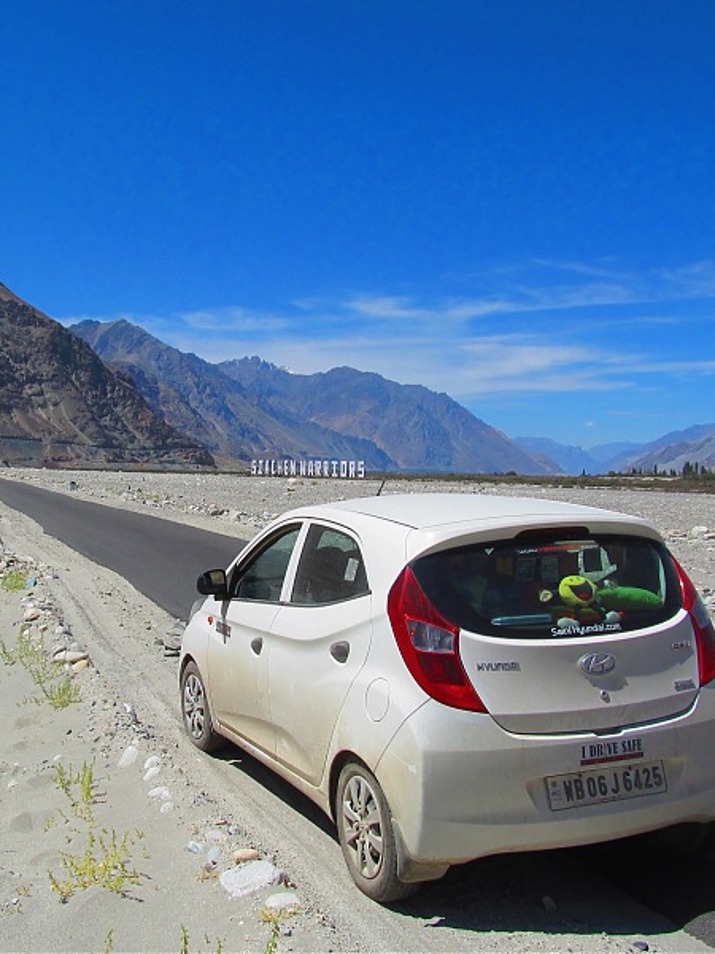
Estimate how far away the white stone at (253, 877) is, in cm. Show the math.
Edges: (221, 887), (276, 867)
Real size ≈ 28.5 cm
Size in the image = sqrt((276 - 221)^2 + (887 - 867)^2) = 59 px
Focal length ≈ 910 px
Depth = focal length * real size / size in the image = 910 * 28.5 / 59 = 439.6 cm
